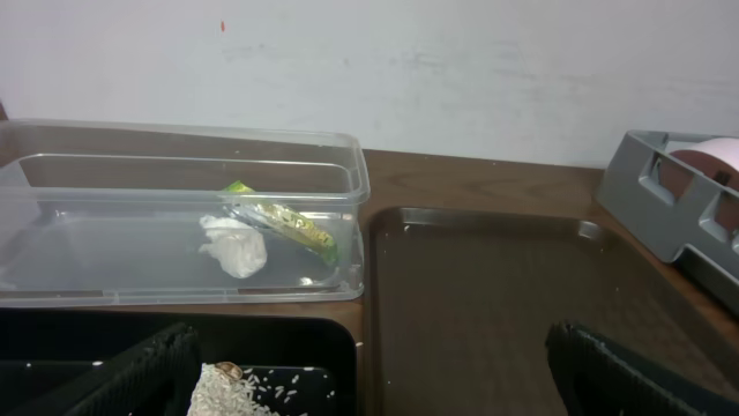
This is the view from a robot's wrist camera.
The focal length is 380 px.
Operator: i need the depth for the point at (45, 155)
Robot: 371 millimetres
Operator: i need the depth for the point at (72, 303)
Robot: 296 millimetres
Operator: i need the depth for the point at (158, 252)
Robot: 290 millimetres
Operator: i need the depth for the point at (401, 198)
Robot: 495 millimetres
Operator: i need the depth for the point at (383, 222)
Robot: 431 millimetres
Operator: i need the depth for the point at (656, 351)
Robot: 307 millimetres
